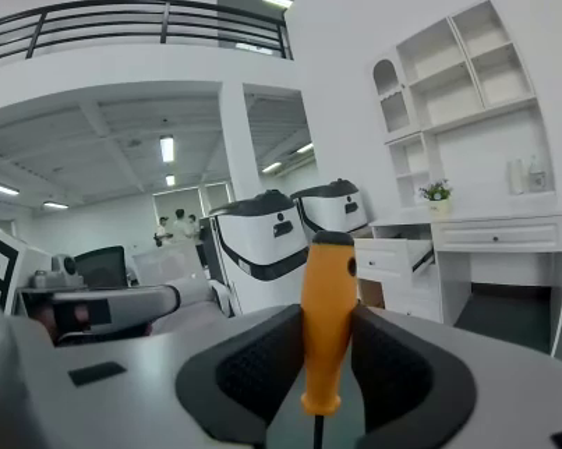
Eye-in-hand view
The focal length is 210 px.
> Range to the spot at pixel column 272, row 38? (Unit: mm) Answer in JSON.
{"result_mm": 2349}
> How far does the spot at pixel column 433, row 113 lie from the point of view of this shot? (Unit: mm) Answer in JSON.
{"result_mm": 1108}
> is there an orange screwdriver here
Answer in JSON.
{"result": true}
